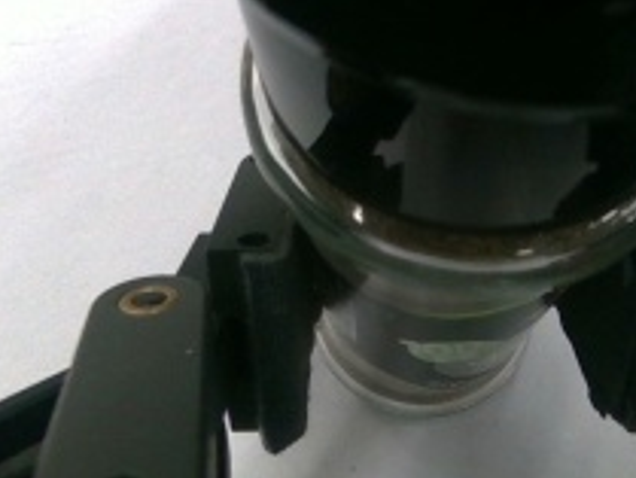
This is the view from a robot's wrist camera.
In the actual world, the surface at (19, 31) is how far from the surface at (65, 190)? Approximately 46 millimeters.
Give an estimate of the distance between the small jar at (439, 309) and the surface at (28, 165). Approximately 119 millimeters.
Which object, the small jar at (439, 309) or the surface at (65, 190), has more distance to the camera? The surface at (65, 190).
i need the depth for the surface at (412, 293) Approximately 58 millimeters.
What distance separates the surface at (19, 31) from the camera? Approximately 167 millimeters.
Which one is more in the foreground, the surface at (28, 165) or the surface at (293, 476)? The surface at (293, 476).
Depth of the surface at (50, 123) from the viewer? Approximately 156 millimeters.
